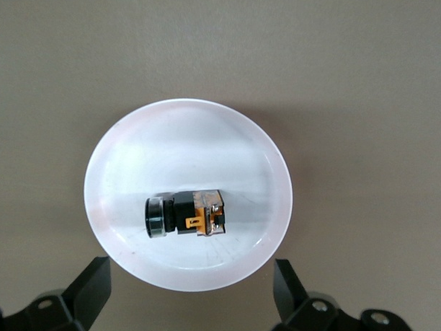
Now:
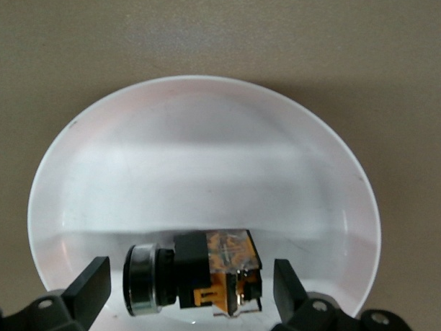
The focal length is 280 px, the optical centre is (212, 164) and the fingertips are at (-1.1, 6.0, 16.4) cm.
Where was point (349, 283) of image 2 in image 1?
[279, 220]
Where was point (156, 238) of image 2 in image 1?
[161, 197]
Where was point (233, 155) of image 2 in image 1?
[208, 145]
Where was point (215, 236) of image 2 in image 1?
[198, 193]
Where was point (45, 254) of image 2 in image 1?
[92, 207]
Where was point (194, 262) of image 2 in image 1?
[185, 203]
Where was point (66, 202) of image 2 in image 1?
[105, 175]
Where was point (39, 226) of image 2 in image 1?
[90, 189]
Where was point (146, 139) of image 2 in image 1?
[156, 135]
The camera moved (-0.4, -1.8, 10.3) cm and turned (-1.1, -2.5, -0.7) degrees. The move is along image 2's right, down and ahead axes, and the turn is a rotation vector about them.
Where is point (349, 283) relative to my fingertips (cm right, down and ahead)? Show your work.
Same point in image 1: (279, 220)
Lens distortion: small
Without the rotation = (279, 220) rotated by (1.1, 2.5, 0.7) degrees = (291, 216)
Shift in y = 216 - 283 = -67 px
Pixels from centre = 216 - 164 = 52 px
Depth = (focal length · move down - pixels from centre · move ahead) / shift = (280 · (-1.8) - 52 · 10.3) / (-67) = (-504 - 535.6) / (-67) = -1039.6 / (-67) = 15.5 cm
Right of the camera = (x - centre x) · depth / focal length = (349 - 212) · 15.5 / 280 = 7.6 cm
Down from the camera = (y - centre y) · depth / focal length = (283 - 164) · 15.5 / 280 = 6.6 cm
Offset = (right, down, depth) - fingertips = (7.6, 6.6, 15.5) - (-1.1, 6.0, 16.4) = (8.7, 0.6, -0.9) cm
Between the fingers? no
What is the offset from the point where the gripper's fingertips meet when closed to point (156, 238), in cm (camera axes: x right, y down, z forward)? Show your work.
Same point in image 1: (161, 197)
Lens distortion: small
Without the rotation = (161, 197) rotated by (1.1, 2.5, 0.7) degrees = (173, 191)
Shift in y = 191 - 238 = -47 px
Pixels from centre = 191 - 164 = 27 px
Depth = (focal length · move down - pixels from centre · move ahead) / shift = (280 · (-1.8) - 27 · 10.3) / (-47) = (-504 - 278.1) / (-47) = -782.1 / (-47) = 16.6 cm
Right of the camera = (x - centre x) · depth / focal length = (156 - 212) · 16.6 / 280 = -3.3 cm
Down from the camera = (y - centre y) · depth / focal length = (238 - 164) · 16.6 / 280 = 4.4 cm
Offset = (right, down, depth) - fingertips = (-3.3, 4.4, 16.6) - (-1.1, 6.0, 16.4) = (-2.2, -1.6, 0.2) cm
Between the fingers? maybe
